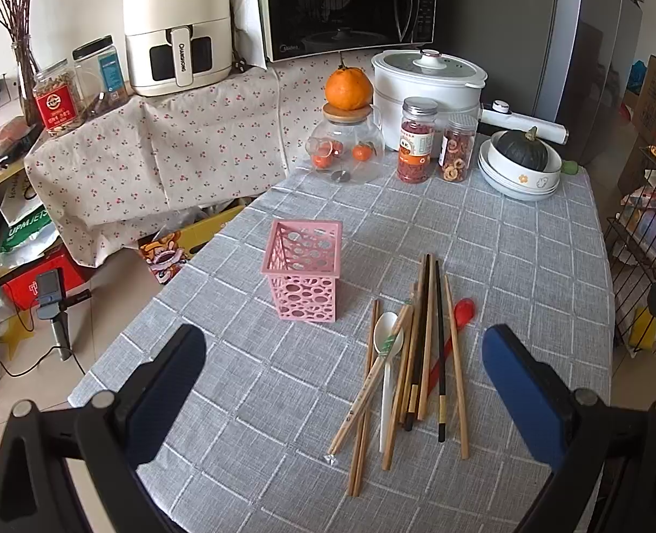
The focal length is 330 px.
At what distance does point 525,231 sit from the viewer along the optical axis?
0.479 meters

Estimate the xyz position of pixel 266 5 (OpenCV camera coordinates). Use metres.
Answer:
(-0.122, -0.482, 0.471)

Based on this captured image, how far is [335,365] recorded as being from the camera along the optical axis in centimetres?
35.9

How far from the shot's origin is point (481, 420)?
0.991ft

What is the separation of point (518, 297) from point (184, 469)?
18.07 inches

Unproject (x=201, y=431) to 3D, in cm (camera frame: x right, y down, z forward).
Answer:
(-13.4, 17.8, 30.5)

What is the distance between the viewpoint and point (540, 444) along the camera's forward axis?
0.066 m

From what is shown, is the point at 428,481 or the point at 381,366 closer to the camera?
the point at 428,481

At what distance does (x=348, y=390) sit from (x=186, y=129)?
59.1 cm

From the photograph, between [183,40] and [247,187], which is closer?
[183,40]

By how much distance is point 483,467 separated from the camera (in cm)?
26.6

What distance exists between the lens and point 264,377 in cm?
35.0

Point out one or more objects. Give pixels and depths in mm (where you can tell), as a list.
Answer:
- grey checked tablecloth [520,262]: 441 mm
- white spoon [389,370]: 340 mm
- squash [523,150]: 473 mm
- red spoon [461,319]: 380 mm
- pink perforated holder [304,270]
- white cooker [428,83]: 488 mm

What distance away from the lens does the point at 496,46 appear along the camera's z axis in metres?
0.677

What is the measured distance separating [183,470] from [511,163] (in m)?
0.640

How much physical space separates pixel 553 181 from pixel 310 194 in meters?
0.441

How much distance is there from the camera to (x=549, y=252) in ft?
1.468

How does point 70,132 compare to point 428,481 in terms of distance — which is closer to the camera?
point 428,481
